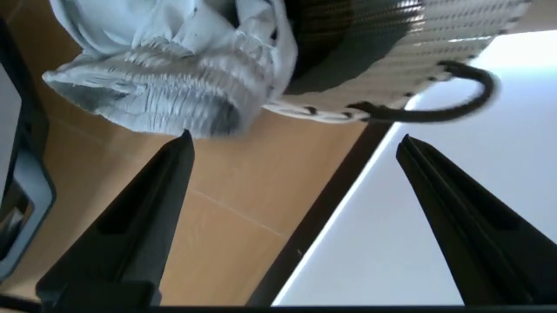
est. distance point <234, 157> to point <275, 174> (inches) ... 5
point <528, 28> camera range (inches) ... 24
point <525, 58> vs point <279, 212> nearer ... point <525, 58>
